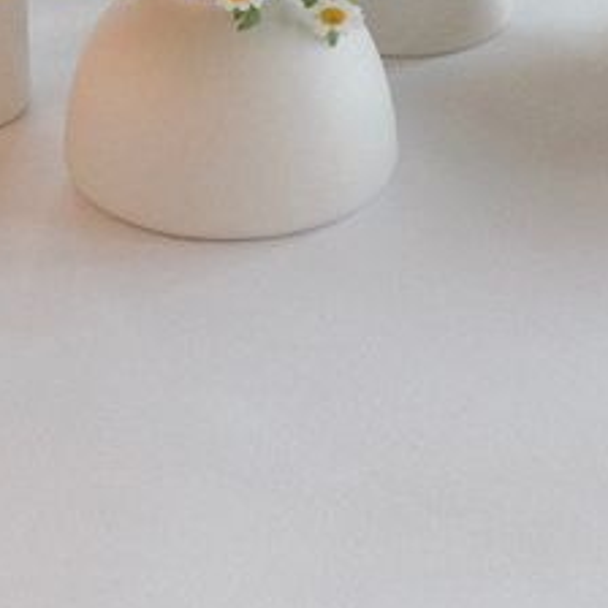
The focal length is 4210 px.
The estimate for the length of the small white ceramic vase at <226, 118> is 11cm.
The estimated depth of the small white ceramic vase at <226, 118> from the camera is 135cm.
